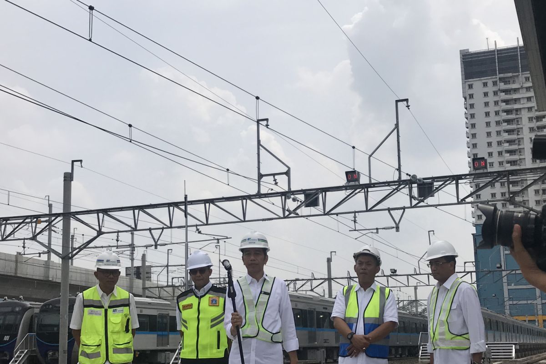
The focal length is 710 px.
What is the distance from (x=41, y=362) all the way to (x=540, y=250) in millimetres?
25046

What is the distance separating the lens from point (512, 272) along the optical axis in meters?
49.5

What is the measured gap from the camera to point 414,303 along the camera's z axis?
69.9 meters

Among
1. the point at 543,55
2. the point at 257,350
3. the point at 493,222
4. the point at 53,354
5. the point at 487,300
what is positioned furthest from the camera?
the point at 487,300

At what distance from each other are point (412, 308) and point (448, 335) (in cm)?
6790

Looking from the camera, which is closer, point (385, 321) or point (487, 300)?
point (385, 321)

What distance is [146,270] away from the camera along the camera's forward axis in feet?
199

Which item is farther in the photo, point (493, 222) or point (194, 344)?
point (194, 344)

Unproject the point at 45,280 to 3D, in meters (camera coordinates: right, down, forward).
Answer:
(-13.26, 5.71, 41.28)

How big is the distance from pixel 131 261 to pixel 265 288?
4602 cm

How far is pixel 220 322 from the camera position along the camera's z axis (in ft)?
20.9

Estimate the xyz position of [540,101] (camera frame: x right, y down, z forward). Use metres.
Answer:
(4.75, -1.43, 12.60)

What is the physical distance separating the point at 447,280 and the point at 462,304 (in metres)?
0.32

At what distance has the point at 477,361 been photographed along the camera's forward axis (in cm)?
570

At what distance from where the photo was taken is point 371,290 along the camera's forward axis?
622cm

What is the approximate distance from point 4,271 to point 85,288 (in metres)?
9.02

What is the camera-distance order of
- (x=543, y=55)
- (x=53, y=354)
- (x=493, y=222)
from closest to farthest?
(x=493, y=222), (x=543, y=55), (x=53, y=354)

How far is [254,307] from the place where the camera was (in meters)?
5.68

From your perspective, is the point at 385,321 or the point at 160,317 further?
the point at 160,317

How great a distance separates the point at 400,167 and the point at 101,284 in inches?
705

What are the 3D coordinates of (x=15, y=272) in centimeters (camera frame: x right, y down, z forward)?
(-1395, 492, 3844)

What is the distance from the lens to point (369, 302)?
6141 millimetres

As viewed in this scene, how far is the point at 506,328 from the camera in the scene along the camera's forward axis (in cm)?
3612
